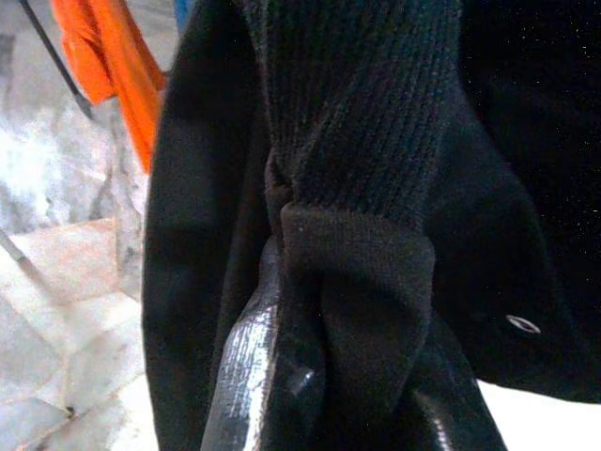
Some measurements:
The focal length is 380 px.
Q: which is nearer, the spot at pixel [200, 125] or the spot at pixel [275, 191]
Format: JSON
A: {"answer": "spot at pixel [275, 191]"}
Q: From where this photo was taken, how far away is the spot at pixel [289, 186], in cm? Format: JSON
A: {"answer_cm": 6.4}
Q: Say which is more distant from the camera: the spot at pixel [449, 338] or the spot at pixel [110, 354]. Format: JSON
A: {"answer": "spot at pixel [110, 354]"}
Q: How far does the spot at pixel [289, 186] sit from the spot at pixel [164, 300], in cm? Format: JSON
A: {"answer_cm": 6.3}
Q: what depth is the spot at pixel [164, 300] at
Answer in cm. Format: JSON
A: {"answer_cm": 10.8}
